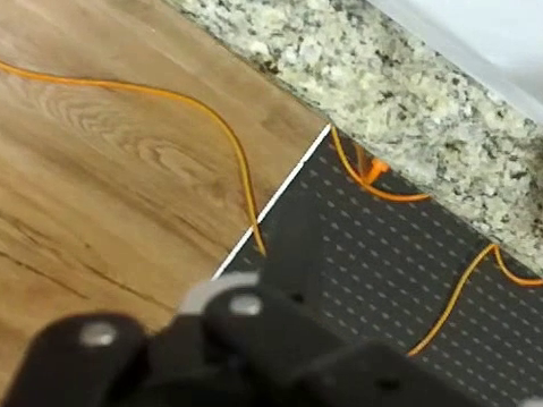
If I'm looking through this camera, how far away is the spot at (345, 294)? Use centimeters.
about 138.5 centimeters

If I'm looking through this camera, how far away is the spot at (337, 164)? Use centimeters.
about 133.3 centimeters

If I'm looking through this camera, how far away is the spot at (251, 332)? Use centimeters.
about 11.2 centimeters

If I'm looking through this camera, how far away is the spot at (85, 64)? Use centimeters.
about 128.3 centimeters

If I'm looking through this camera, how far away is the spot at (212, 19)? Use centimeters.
about 42.7 centimeters

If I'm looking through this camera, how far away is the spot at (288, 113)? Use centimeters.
about 132.1 centimeters

